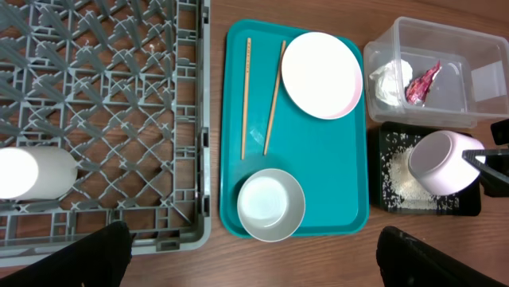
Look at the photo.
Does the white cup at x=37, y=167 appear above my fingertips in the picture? Yes
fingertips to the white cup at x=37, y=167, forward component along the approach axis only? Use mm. Around 183 millimetres
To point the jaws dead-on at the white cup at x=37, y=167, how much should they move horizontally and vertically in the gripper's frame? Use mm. Left 253 millimetres; down 83 millimetres
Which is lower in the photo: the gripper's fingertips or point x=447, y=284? Point x=447, y=284
